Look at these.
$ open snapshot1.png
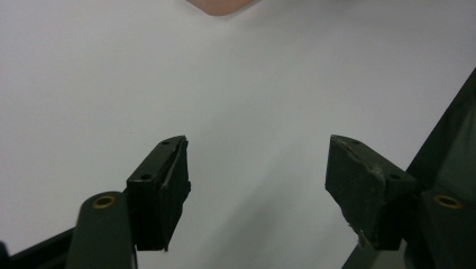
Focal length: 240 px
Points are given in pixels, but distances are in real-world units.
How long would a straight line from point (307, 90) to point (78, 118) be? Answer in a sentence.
Measured point to point, point (307, 90) and point (78, 118) are 193 mm apart.
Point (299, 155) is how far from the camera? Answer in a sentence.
The distance from the camera to point (299, 155) is 163 mm.
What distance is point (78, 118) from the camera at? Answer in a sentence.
In this image, the depth of point (78, 118) is roughly 207 mm.
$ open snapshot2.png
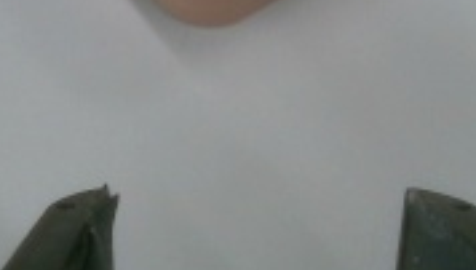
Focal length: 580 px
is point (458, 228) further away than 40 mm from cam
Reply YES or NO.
YES
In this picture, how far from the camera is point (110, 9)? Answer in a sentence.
Along the camera's viewing axis, point (110, 9) is 193 mm out.
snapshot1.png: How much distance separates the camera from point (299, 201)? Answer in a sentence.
The range from the camera to point (299, 201) is 147 mm.
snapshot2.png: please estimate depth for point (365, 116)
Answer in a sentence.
The image puts point (365, 116) at a depth of 190 mm.
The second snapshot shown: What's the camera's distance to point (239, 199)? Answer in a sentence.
The image puts point (239, 199) at a depth of 178 mm.
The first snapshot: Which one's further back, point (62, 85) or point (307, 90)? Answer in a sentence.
Of point (62, 85) and point (307, 90), the more distant from the viewpoint is point (62, 85).
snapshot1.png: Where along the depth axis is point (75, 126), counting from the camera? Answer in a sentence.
In camera coordinates, point (75, 126) has a depth of 203 mm.
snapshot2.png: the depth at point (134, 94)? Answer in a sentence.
The depth of point (134, 94) is 185 mm.
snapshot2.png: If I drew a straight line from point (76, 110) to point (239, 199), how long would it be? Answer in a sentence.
Between point (76, 110) and point (239, 199), the distance is 58 mm.
